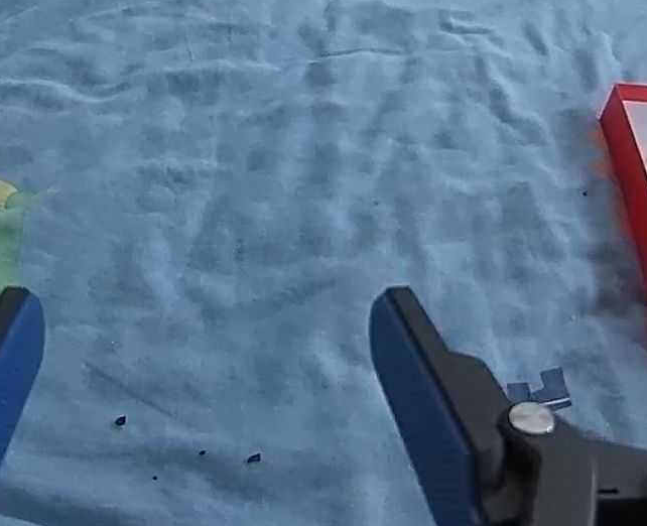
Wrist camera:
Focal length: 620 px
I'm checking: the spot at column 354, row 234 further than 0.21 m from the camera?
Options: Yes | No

Yes

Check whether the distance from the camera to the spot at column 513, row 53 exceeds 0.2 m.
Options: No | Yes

Yes

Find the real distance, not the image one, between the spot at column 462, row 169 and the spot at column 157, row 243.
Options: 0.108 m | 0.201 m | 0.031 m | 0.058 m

0.201 m

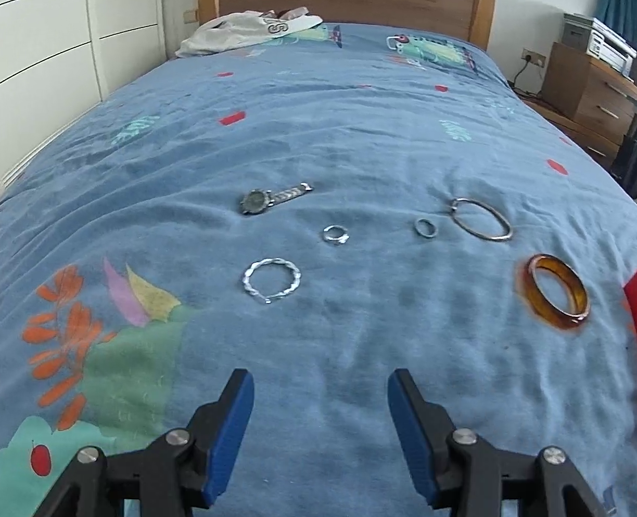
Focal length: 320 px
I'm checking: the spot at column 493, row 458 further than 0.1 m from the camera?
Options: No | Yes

No

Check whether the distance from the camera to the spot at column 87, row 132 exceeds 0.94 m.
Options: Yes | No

No

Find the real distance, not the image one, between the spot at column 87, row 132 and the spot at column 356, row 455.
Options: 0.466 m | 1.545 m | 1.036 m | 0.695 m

0.695 m

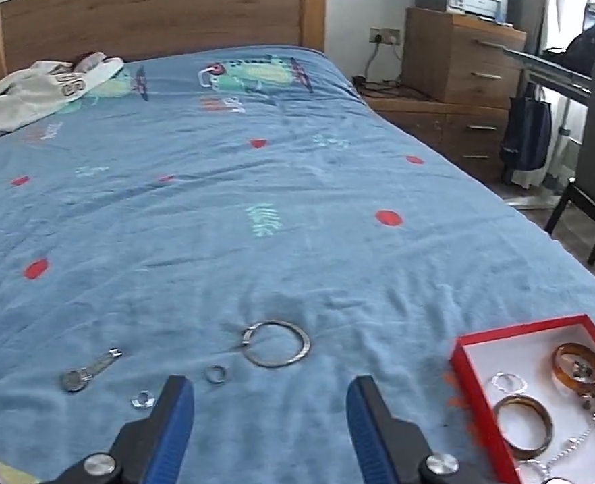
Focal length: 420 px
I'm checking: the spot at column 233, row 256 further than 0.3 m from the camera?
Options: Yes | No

Yes

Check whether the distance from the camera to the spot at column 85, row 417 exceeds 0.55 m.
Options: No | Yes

No

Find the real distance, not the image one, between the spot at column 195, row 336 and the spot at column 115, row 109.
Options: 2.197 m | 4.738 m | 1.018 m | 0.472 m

1.018 m

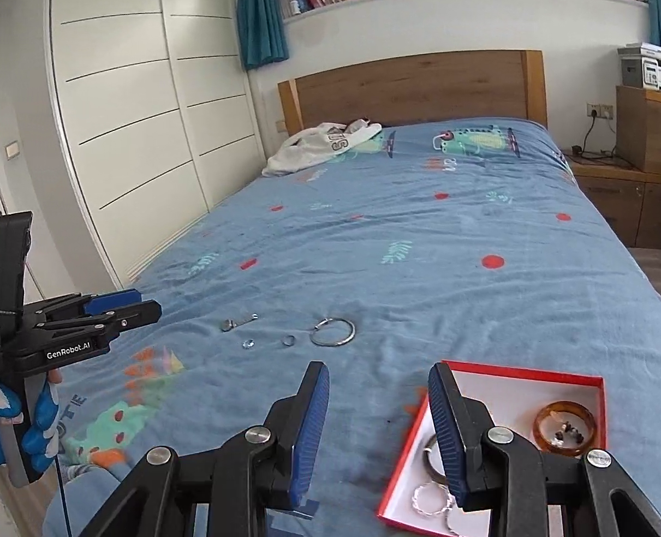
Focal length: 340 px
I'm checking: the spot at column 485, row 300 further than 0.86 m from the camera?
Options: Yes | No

No

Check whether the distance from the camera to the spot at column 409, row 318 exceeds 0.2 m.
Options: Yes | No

Yes

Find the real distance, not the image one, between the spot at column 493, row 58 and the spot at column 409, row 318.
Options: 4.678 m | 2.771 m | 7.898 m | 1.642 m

1.642 m

